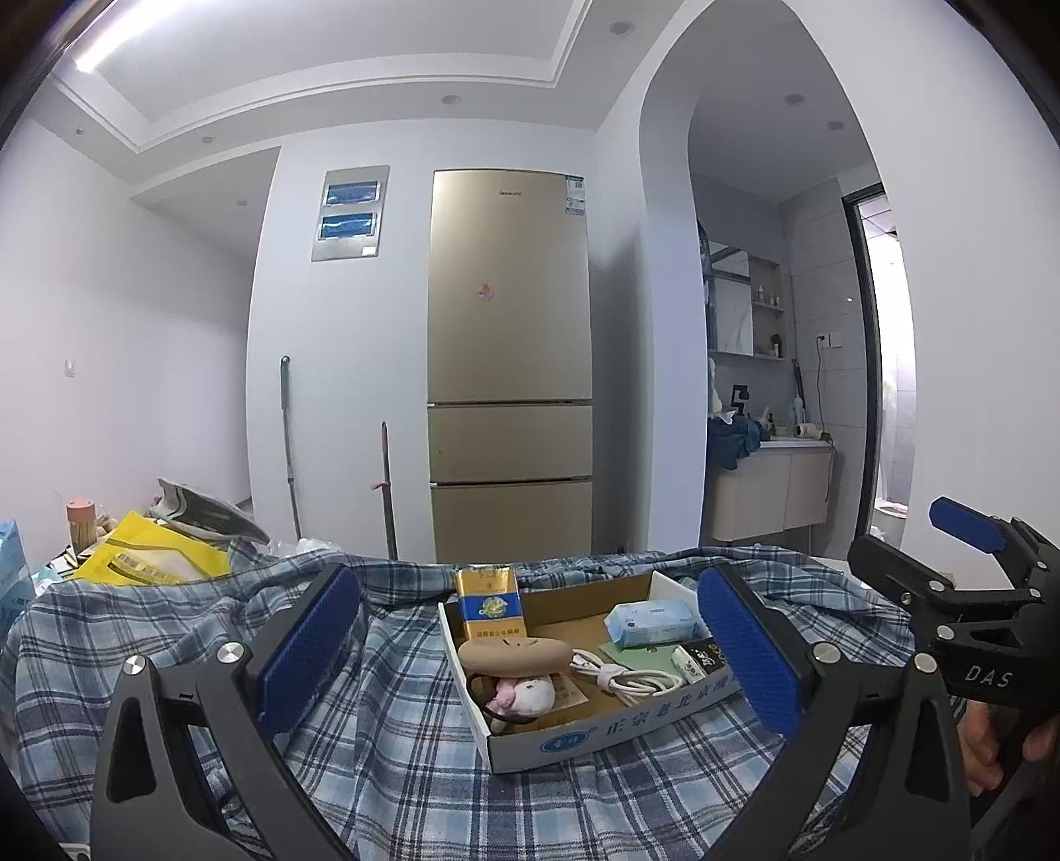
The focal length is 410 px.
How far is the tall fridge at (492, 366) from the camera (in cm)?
130.8
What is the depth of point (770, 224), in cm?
191.0
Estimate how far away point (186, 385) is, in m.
2.271
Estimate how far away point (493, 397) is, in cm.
126.1
